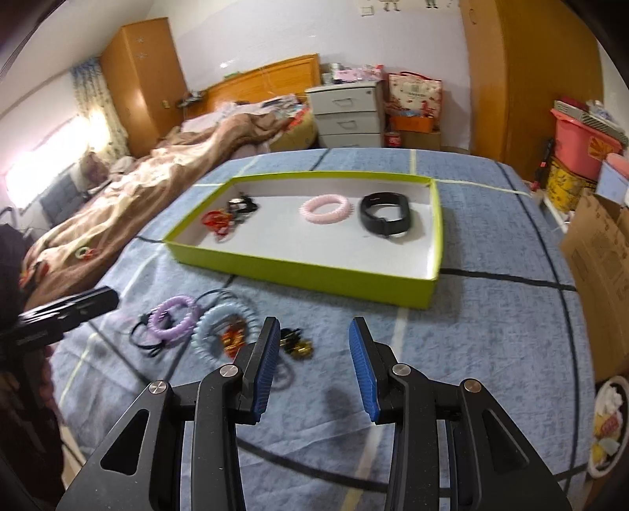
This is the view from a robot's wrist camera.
Prompt: how far is it the point at column 216, row 90 to the point at column 155, row 299
In centimeters, please.
Response: 226.0

Prompt: How far into the scene is the point at column 194, row 280, counting from the camera? In centimeters, please.
Response: 23.3

Prompt: how far away is the point at column 359, row 112 from the camera in this shot
In centimeters, please.
Response: 113.6

